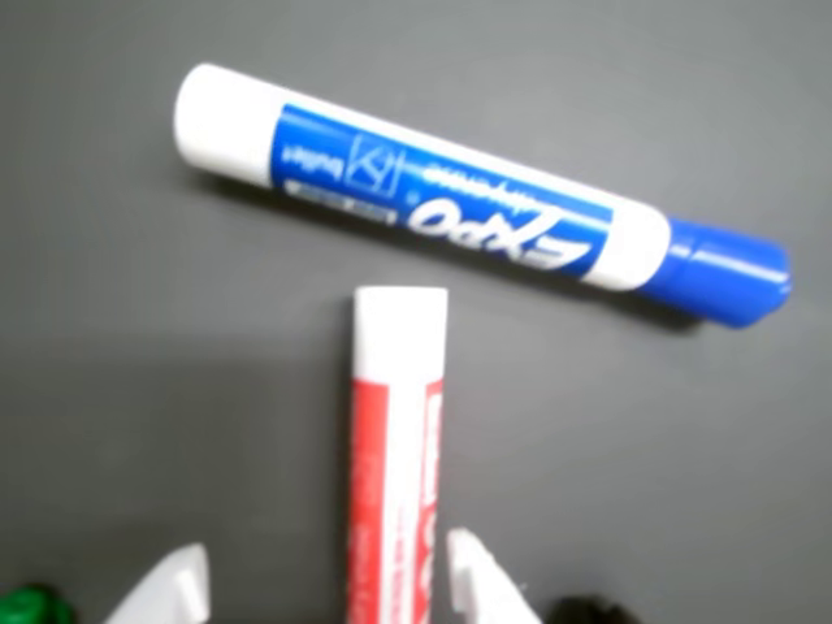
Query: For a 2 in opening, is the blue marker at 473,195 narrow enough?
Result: Yes.
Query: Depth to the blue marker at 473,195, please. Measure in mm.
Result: 86 mm.
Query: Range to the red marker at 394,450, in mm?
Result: 84 mm.
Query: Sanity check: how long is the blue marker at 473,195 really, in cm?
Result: 12.3 cm.
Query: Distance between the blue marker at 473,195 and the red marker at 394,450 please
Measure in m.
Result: 0.050 m.
